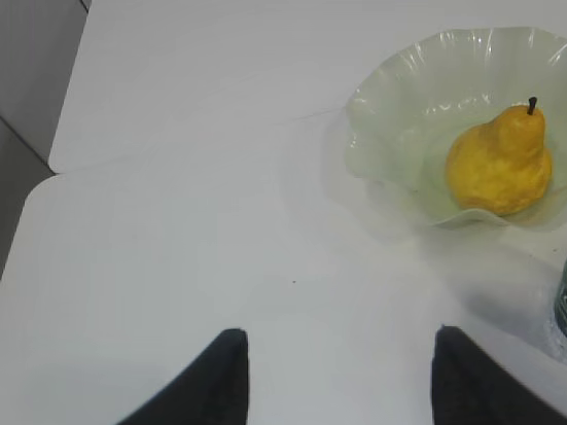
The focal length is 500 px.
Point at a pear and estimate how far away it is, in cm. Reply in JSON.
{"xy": [500, 166], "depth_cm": 34.7}
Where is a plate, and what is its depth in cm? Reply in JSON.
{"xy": [382, 112], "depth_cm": 43.9}
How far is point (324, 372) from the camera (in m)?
0.34
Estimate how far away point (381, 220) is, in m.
0.41
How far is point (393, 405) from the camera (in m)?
0.32
